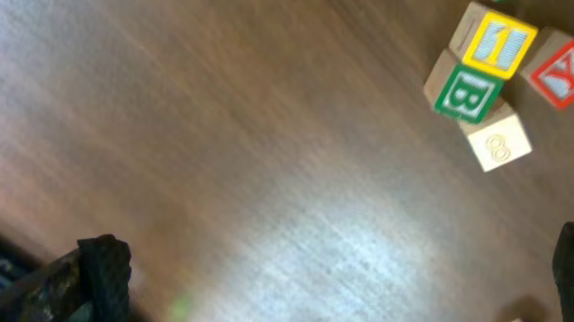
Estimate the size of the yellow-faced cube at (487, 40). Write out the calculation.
Actual size: about 3.9 cm
Endpoints: (457, 28), (524, 56)
Apparent size = sqrt((524 - 457)^2 + (56 - 28)^2) = 73 px
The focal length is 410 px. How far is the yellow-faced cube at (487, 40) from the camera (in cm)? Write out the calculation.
Depth = focal length * actual size / apparent size = 410 * 3.9 / 73 = 21.9 cm
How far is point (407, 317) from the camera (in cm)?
34.6
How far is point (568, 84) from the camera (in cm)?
22.2
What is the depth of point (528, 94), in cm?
25.7
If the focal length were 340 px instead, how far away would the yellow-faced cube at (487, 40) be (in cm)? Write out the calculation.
Depth = focal length * actual size / apparent size = 340 * 3.9 / 73 = 18.2 cm
